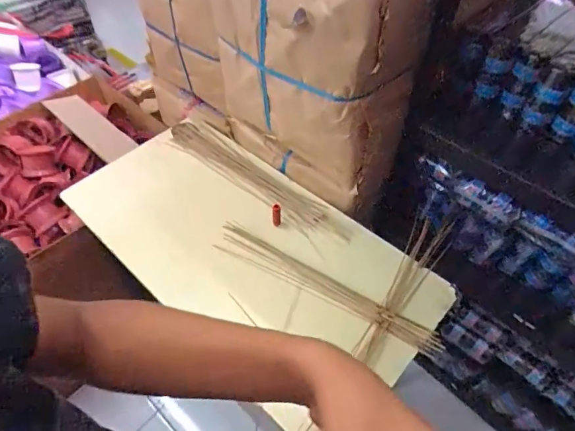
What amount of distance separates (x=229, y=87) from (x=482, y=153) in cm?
56.5

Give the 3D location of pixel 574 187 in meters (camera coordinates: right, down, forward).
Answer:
(0.527, -0.052, 0.746)

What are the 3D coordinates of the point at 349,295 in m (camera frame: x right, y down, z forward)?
(0.112, 0.146, 0.730)

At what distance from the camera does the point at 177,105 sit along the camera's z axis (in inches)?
49.87

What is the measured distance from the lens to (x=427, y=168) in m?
0.876

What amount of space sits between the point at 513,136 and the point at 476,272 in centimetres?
34.7

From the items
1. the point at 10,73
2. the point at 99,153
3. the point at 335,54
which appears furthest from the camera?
the point at 10,73

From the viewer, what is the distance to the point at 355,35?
0.572m

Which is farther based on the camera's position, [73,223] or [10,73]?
[10,73]

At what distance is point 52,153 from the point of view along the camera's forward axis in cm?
125.1

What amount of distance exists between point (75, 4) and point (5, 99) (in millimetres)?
913

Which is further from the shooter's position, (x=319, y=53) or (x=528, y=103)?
(x=528, y=103)

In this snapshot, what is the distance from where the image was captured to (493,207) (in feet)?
2.718

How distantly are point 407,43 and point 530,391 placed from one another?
3.366ft

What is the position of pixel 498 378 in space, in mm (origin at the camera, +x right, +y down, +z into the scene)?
(605, 469, 1160)

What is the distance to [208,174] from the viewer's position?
1.008 m

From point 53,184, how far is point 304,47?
38.79 inches

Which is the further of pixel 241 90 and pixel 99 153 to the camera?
pixel 99 153

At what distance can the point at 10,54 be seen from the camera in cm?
166.0

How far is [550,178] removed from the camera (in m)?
0.770

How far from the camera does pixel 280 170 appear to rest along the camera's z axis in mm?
954

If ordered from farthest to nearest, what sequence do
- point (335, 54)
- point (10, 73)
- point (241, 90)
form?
point (10, 73) → point (241, 90) → point (335, 54)

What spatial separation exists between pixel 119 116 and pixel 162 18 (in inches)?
19.79
